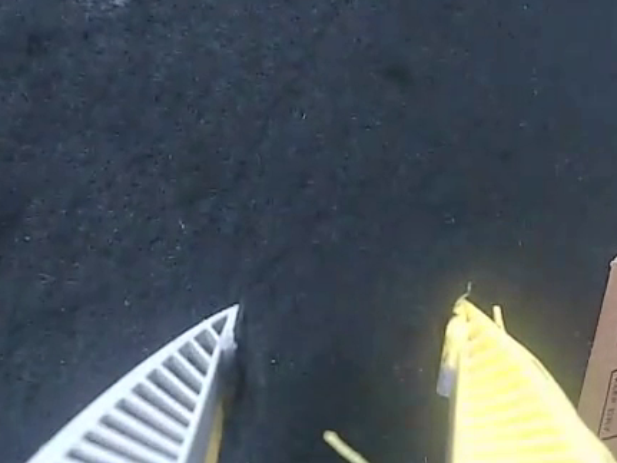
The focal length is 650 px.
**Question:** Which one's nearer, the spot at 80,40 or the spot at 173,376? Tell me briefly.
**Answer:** The spot at 173,376 is in front.

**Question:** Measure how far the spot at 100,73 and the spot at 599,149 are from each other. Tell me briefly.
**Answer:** It comes to 190 mm.

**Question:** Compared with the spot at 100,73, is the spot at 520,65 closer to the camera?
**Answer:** no

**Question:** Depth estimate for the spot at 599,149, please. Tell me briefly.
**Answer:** The depth is 257 mm.

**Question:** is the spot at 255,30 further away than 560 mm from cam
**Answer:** no

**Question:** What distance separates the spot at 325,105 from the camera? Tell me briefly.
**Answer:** Its depth is about 238 mm.

